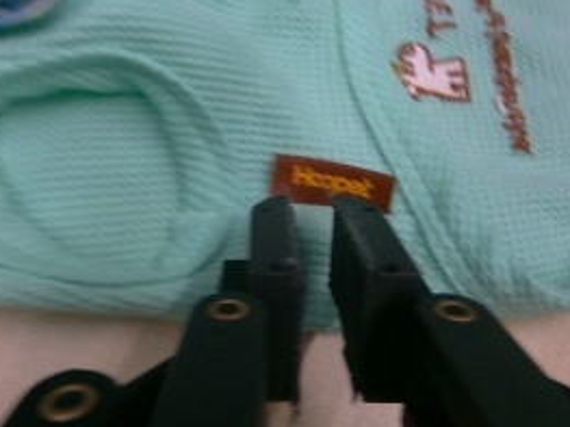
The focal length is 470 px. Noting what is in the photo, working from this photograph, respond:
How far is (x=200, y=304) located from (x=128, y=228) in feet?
0.160

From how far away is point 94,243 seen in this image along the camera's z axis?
109 mm

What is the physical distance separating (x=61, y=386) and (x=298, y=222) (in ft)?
0.197

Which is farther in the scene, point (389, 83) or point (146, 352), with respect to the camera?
point (389, 83)

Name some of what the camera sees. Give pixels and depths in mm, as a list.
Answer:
- small brown label (332, 183): 108 mm

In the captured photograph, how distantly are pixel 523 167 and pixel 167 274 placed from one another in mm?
105

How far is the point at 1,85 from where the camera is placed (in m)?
0.105

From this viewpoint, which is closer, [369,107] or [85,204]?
[85,204]

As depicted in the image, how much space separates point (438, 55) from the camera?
0.485 feet

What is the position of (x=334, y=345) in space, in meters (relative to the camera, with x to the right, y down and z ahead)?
(0.010, 0.028, 0.100)

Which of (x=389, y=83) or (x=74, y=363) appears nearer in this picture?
(x=74, y=363)

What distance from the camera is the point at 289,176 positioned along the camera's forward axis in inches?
4.19

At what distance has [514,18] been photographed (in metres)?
0.157

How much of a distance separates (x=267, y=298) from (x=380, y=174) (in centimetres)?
5.0

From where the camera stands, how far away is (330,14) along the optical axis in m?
0.140

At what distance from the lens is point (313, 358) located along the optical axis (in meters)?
0.106

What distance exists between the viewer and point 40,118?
0.376 ft

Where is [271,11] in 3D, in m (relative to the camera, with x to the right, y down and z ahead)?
(-0.004, -0.058, 0.134)
